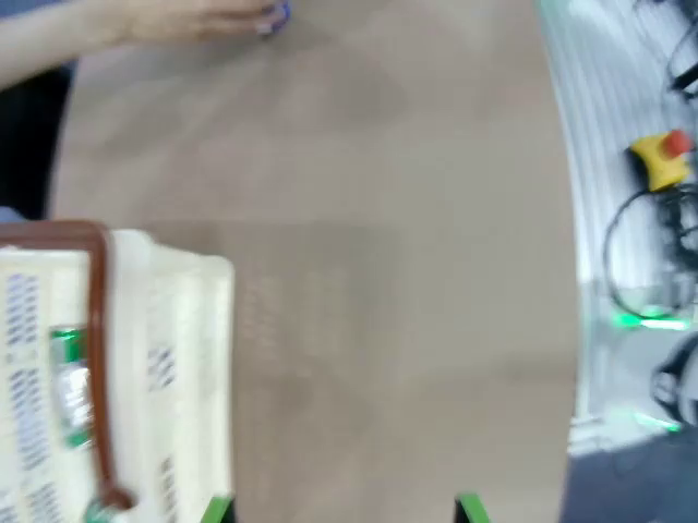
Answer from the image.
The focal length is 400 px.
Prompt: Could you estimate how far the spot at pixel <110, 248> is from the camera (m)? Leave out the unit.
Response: 0.171

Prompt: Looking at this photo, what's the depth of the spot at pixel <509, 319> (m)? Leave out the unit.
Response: 0.353

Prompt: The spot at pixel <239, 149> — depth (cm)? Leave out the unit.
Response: 34.2

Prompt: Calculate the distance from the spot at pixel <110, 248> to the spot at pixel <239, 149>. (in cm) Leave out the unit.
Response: 19.9

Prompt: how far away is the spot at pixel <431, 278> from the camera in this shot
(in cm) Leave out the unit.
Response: 36.3

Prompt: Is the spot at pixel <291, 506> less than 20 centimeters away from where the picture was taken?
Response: No

